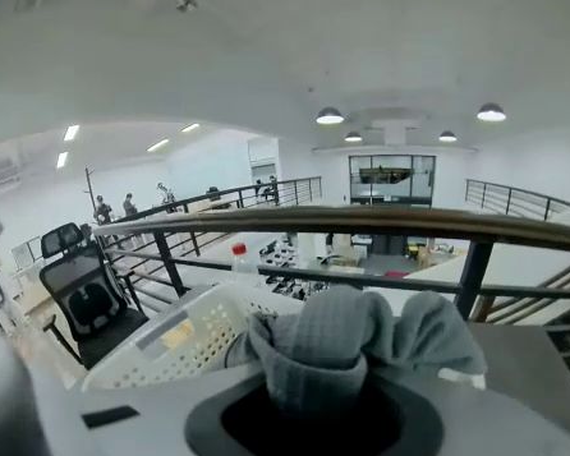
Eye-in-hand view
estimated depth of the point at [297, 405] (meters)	0.07
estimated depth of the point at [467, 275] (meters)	0.40
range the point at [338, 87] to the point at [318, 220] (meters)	4.57
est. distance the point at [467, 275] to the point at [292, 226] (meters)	0.55
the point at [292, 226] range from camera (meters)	0.60
